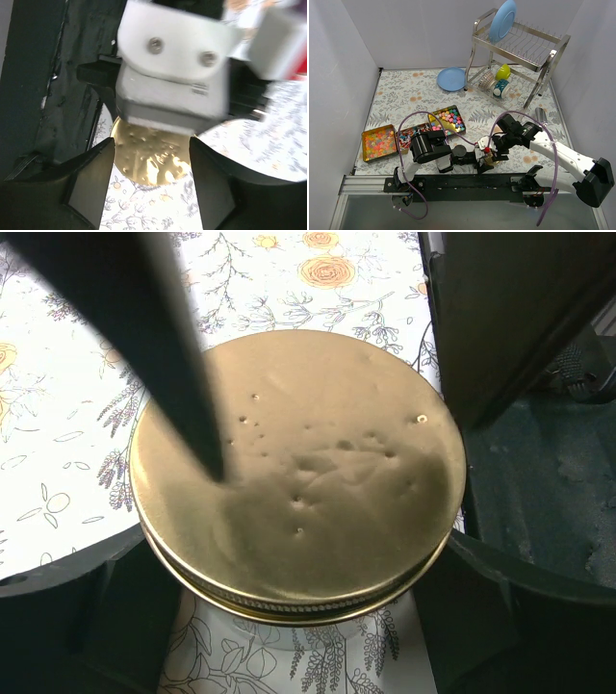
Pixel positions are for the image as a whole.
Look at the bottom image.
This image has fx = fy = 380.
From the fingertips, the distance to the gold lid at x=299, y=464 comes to 61 mm.
